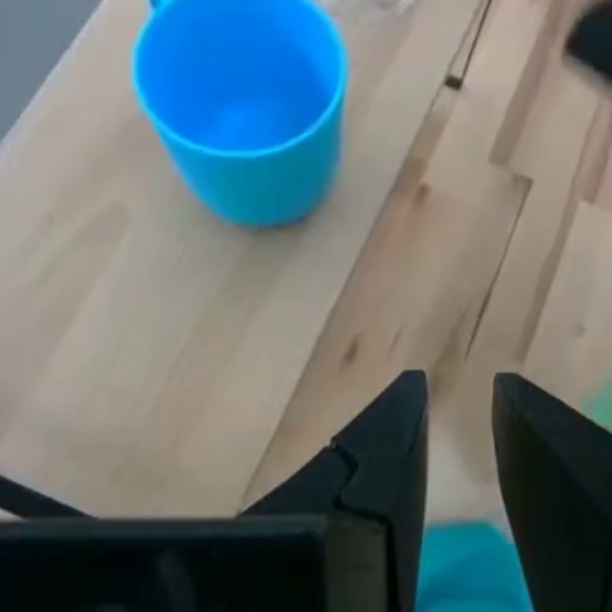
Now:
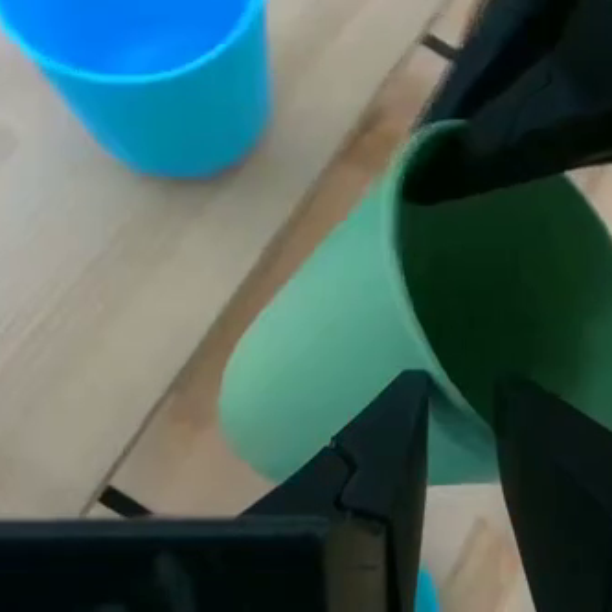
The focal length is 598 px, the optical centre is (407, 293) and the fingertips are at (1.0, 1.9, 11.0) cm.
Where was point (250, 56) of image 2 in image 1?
[331, 131]
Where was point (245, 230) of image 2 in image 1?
[327, 267]
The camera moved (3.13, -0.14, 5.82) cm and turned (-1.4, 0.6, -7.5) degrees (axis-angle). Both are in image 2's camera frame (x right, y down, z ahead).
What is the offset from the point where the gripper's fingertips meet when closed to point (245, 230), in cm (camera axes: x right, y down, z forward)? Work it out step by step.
Same point in image 1: (327, 267)
Lens distortion: small
Without the rotation = (327, 267) rotated by (1.4, -0.6, 7.5) degrees = (326, 242)
Shift in x = 326 − 245 = 81 px
Pixels from centre = 326 − 407 = -81 px
Depth = (focal length × move right − pixels from centre × move ahead) ÷ shift = (598 × 3.13 − (-81) × 5.82) ÷ 81 = (1871.74 − (-471.42)) ÷ 81 = 2343.16 ÷ 81 = 28.9 cm
Right of the camera = (x − centre x) × depth ÷ focal length = (245 − 407) × 28.9 ÷ 598 = -7.8 cm
Down from the camera = (y − centre y) × depth ÷ focal length = (230 − 293) × 28.9 ÷ 598 = -3.0 cm
From the fingertips = (right, down, depth) − fingertips = (-7.8, -3.0, 28.9) − (1.0, 1.9, 11.0) = (-8.8, -4.9, 17.9) cm
Would the fingertips close on that exact spot? no
